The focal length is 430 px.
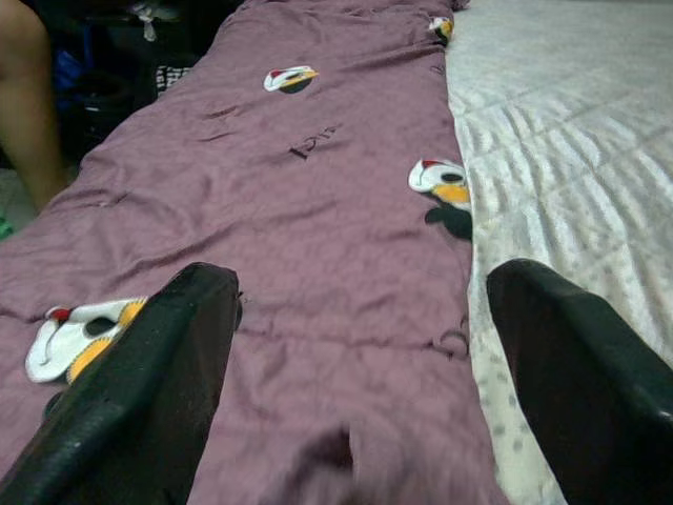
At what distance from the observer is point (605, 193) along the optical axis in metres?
0.452

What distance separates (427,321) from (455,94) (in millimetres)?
466

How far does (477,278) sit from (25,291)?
0.357 m

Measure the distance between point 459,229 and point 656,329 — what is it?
16.4cm

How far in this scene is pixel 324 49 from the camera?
0.714 m

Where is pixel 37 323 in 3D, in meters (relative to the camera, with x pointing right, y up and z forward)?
(-0.212, -0.054, 0.299)

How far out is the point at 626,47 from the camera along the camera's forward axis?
2.621ft

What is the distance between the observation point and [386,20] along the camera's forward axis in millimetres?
789

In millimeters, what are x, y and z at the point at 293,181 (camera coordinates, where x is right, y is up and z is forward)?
(-44, 66, 428)

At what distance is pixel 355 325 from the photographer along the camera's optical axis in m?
0.291

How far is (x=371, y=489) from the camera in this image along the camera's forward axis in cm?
15.1

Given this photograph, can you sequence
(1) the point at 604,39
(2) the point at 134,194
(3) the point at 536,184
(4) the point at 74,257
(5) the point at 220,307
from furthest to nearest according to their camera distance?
1. (1) the point at 604,39
2. (3) the point at 536,184
3. (2) the point at 134,194
4. (4) the point at 74,257
5. (5) the point at 220,307

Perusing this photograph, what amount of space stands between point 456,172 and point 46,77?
81.9cm

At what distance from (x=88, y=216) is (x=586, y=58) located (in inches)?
32.43

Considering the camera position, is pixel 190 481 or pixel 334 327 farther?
pixel 334 327

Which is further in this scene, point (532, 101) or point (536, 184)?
point (532, 101)

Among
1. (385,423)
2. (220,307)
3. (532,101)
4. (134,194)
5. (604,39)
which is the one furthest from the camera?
(604,39)

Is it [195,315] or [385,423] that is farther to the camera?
[385,423]

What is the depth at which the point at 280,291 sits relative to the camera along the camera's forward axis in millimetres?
315

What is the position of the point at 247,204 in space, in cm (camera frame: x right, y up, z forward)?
(-8.5, 4.0, 40.2)

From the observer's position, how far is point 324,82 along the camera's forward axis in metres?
0.613

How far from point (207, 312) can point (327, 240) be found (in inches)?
11.12

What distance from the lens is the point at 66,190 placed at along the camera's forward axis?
440mm
